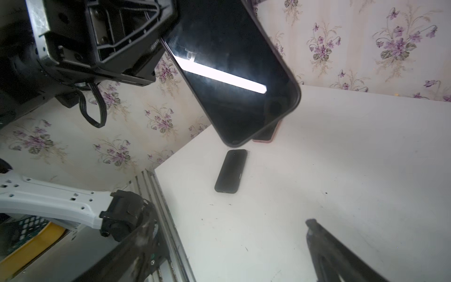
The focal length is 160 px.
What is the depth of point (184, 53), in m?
0.143
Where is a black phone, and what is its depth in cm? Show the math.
Position in the image: (235, 72)
Endpoints: (188, 86), (267, 36)
Apparent size = √((267 - 188)² + (86 - 36)²) = 93 px
Actual size ≈ 7.5 cm
Depth = focal length · actual size / apparent size = 160 · 7.5 / 93 = 12.9 cm
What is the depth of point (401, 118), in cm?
41.2
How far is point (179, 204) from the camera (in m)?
0.489
